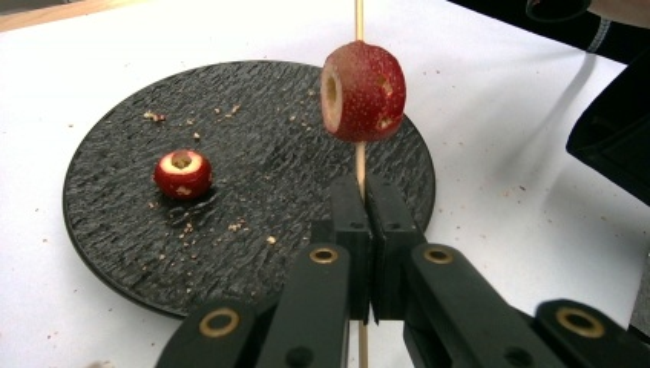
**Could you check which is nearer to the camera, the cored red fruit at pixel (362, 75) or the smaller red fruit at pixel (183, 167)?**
The cored red fruit.

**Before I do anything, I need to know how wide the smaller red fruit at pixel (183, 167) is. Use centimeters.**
2.9cm.

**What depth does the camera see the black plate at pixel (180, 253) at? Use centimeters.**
16.0cm.

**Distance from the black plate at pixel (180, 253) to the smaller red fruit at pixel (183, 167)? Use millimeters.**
52mm.

